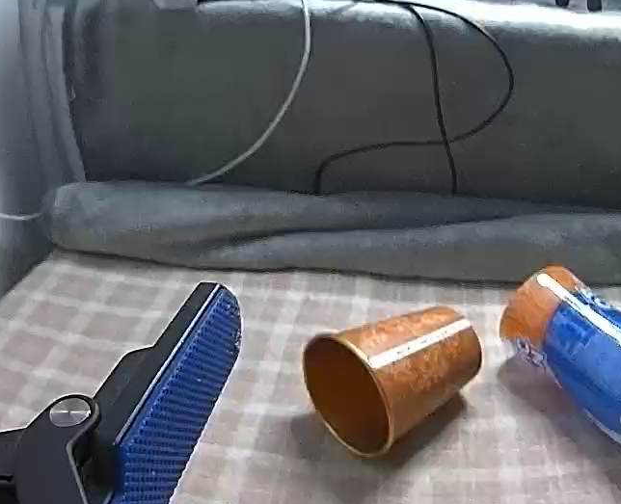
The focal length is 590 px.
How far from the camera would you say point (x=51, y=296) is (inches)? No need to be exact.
I'd estimate 17 inches.
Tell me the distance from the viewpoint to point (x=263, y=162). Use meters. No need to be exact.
It's 0.48 meters away.
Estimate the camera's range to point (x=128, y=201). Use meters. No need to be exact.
I'd say 0.47 meters.
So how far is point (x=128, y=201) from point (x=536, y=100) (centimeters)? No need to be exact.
Approximately 33 centimeters.
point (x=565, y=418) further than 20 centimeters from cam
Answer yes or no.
yes
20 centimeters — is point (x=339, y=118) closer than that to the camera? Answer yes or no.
no
